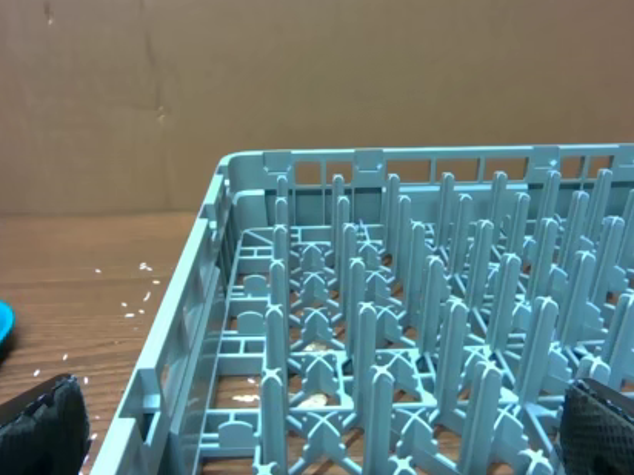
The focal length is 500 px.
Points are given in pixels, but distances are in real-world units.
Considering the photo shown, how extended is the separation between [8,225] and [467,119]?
1.862 feet

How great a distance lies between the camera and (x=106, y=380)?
0.364 metres

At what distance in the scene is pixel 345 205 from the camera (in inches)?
18.68

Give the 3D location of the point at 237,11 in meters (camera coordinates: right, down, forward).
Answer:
(-0.085, -0.243, 0.527)

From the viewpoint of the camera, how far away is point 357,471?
28.2 centimetres

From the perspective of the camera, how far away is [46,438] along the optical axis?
8.3cm

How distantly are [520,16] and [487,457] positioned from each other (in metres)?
0.481

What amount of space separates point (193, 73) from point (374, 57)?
0.673ft

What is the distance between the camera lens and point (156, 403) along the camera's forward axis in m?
0.211

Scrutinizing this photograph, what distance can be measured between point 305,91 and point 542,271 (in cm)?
32.5

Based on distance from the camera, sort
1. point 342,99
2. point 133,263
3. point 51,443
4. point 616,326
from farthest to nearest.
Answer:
point 342,99 > point 133,263 > point 616,326 > point 51,443

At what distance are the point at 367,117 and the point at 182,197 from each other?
249mm

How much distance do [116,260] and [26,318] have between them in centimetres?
10.8

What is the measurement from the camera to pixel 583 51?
0.564 meters

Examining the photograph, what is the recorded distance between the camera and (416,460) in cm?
28.3

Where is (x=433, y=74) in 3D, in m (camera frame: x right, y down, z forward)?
(0.134, -0.188, 0.568)

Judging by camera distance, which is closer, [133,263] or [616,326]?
[616,326]

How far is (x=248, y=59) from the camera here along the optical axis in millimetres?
551

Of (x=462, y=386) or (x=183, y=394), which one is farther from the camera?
(x=462, y=386)

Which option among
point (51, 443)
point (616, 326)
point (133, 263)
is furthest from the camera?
point (133, 263)

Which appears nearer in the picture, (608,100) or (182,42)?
(182,42)

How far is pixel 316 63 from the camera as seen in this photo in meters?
0.557

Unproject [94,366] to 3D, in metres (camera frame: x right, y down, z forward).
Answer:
(-0.165, 0.096, 0.375)
